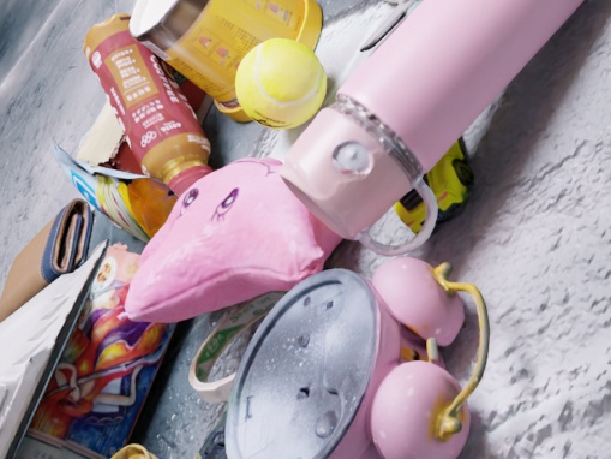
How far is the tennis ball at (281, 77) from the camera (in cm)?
79.2
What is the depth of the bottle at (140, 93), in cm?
87.9
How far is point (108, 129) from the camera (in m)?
0.935
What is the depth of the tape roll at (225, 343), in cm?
66.6
